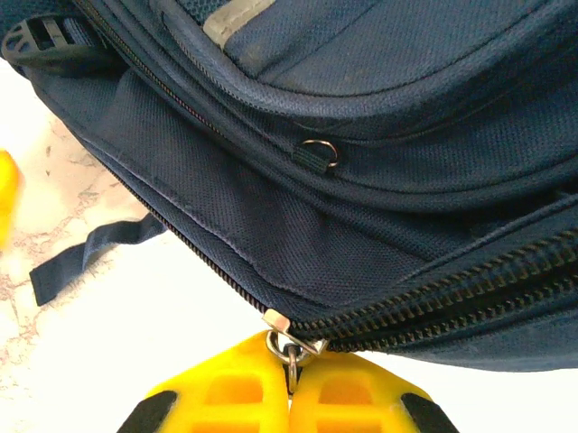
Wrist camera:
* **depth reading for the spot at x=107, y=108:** 13.3 centimetres
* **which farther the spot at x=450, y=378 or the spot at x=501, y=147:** The spot at x=450, y=378
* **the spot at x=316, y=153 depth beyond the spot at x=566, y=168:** 2.4 centimetres
